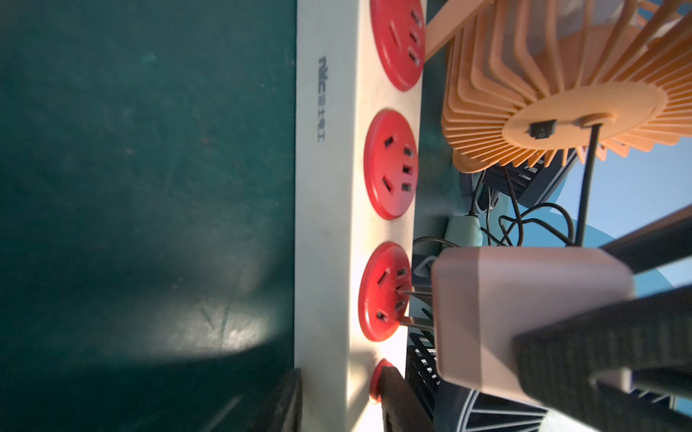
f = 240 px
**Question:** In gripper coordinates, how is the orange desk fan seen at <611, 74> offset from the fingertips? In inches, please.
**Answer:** 3.7 in to the right, then 3.7 in up, then 1.4 in forward

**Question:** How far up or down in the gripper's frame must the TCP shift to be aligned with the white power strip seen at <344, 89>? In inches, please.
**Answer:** 3.5 in up

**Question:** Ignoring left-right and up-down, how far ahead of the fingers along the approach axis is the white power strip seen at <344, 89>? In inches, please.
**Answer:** around 0.6 in

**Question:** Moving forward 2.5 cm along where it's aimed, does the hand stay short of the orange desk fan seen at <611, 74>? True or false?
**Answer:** true

